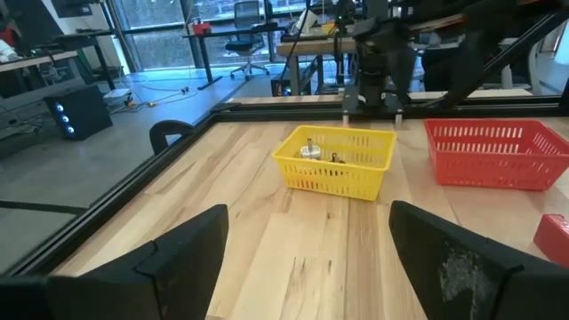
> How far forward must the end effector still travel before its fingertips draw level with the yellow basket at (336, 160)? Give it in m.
0.273
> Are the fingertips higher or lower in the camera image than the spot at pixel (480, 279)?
higher
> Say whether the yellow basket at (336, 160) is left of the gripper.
no
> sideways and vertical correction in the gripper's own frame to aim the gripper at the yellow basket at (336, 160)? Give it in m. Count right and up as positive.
(0.057, -0.075)
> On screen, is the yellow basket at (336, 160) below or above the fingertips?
above
